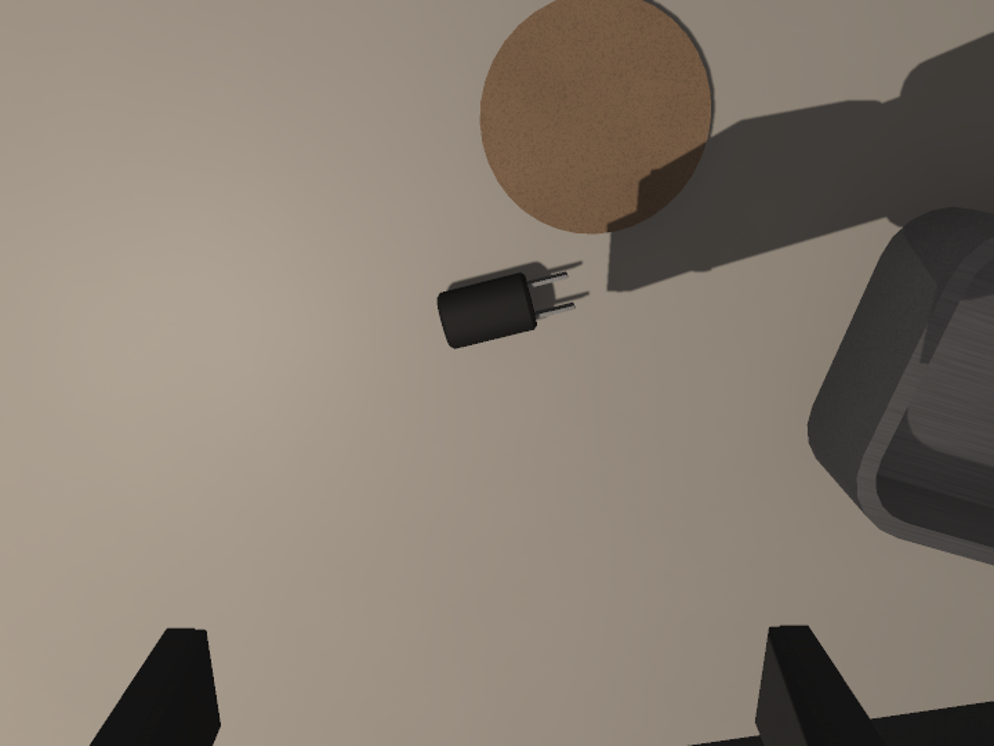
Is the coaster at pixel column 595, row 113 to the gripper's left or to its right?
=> right
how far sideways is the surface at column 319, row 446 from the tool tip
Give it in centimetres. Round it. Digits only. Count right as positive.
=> -7
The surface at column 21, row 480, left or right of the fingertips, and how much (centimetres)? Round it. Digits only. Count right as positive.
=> -21
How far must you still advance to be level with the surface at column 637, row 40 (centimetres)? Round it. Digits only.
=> 19
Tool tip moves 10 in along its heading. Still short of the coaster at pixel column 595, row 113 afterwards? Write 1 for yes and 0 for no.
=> 0
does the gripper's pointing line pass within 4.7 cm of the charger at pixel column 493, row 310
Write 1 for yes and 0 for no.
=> 1
